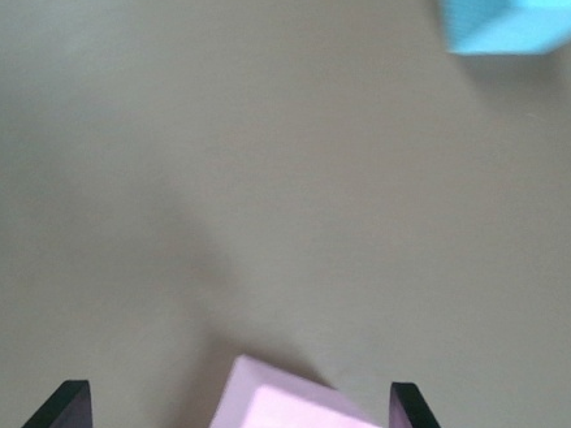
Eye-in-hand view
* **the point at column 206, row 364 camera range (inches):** 10.2
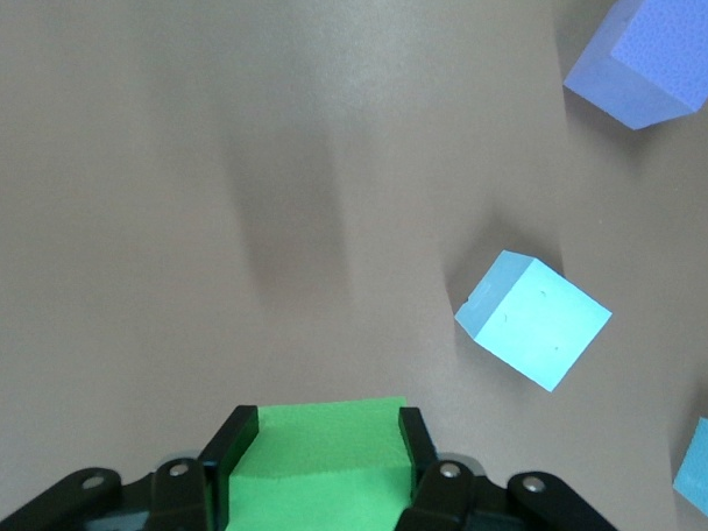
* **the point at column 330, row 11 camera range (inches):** 12.1
